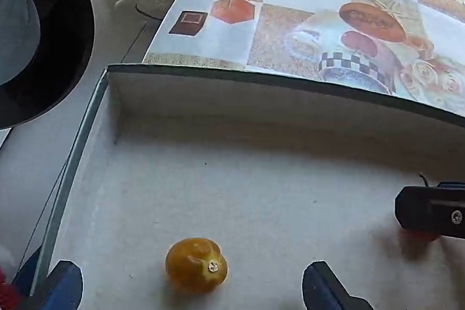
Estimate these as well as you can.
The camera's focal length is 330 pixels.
Query: Please work out how wide the yellow tomato is.
Result: The yellow tomato has a width of 2.3 cm.
Query: depth check: the box vs the yellow tomato, which is farther
Result: Between the box and the yellow tomato, the one lying at greater depth is the box.
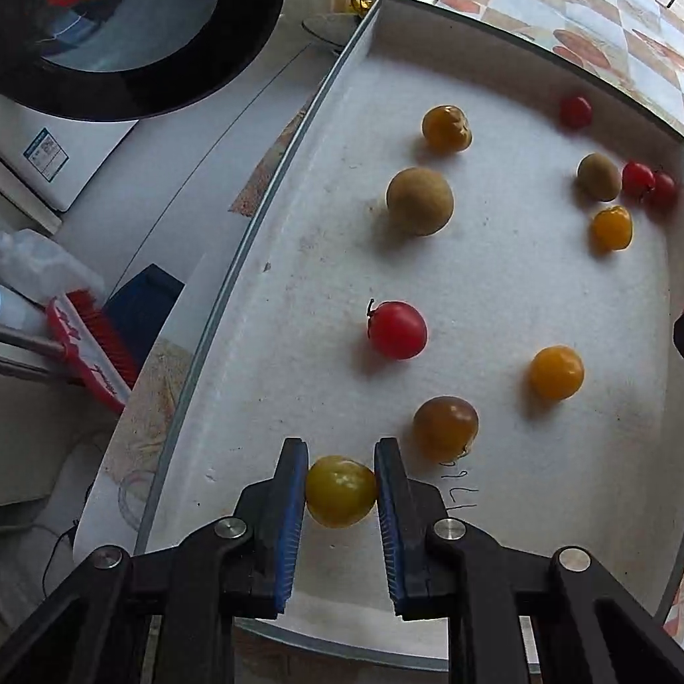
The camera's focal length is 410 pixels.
Query: Please work out how wide the red tomato seen at 397,329 is.
Result: The red tomato seen at 397,329 has a width of 2.2 cm.
Query: depth check: the white tray vs the yellow tomato seen at 339,491, which is farther
Result: Between the white tray and the yellow tomato seen at 339,491, the one lying at greater depth is the white tray.
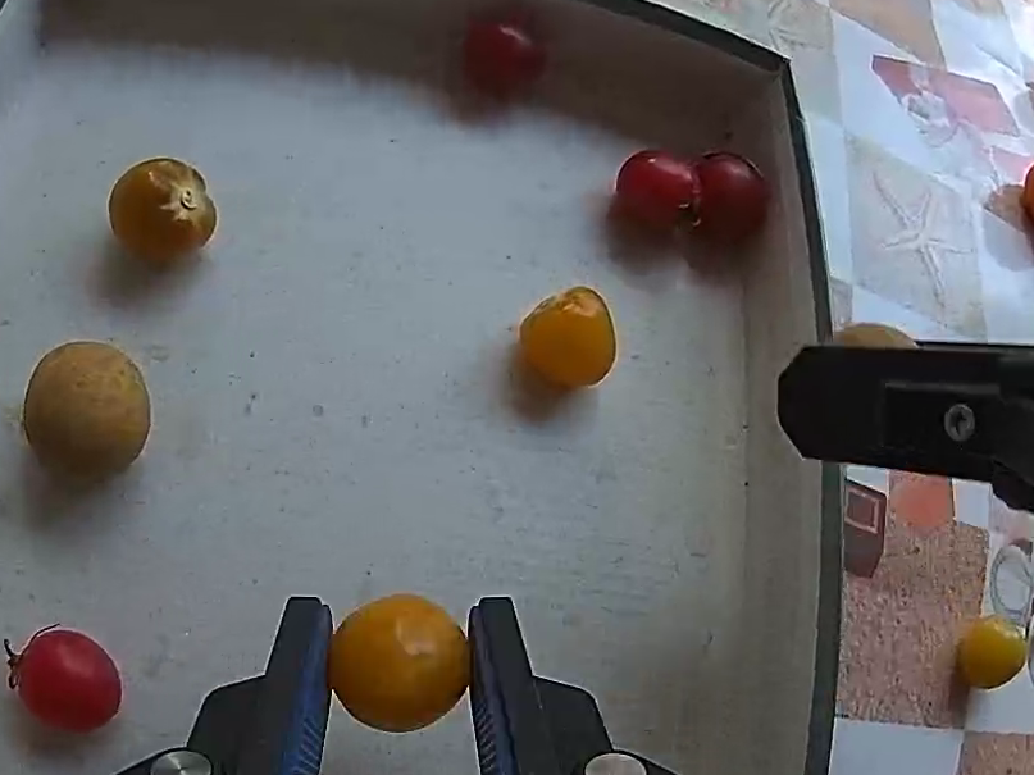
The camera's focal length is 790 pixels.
Query: Please work out how wide the orange fruit seen at 401,661 is.
Result: The orange fruit seen at 401,661 has a width of 2.1 cm.
Query: depth check: the tray vs the brown fruit seen at 87,409, which is farther
Result: Between the tray and the brown fruit seen at 87,409, the one lying at greater depth is the tray.
